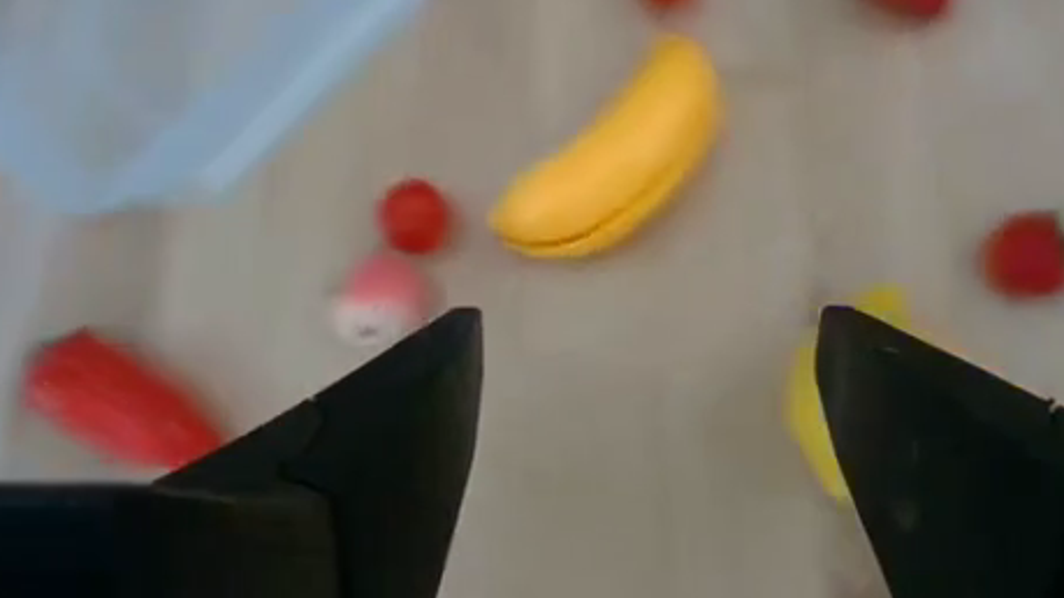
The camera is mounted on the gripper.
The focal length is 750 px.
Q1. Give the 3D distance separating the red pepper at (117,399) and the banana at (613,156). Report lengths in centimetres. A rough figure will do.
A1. Approx. 18cm.

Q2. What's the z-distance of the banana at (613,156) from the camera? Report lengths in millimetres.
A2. Approx. 237mm.

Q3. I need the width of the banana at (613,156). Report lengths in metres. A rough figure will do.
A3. Approx. 0.04m.

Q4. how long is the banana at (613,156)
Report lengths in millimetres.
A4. Approx. 87mm.

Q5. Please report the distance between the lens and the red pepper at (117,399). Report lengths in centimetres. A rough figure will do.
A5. Approx. 24cm.

